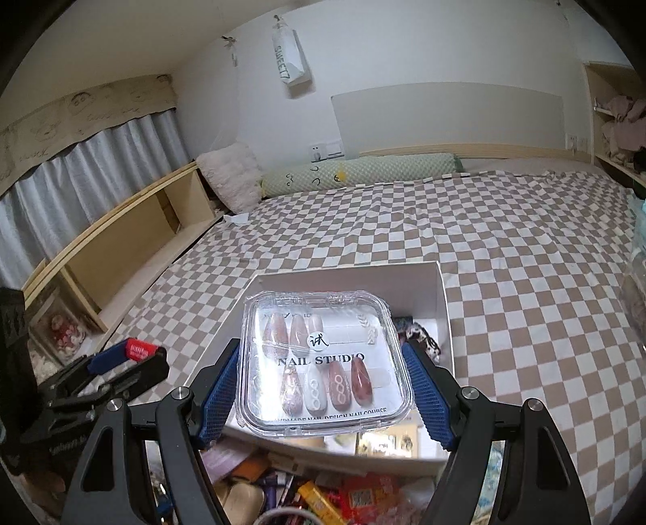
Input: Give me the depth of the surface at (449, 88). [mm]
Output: about 736 millimetres
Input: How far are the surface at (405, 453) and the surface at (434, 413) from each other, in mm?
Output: about 205 millimetres
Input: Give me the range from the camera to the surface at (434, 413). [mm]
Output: about 72 millimetres
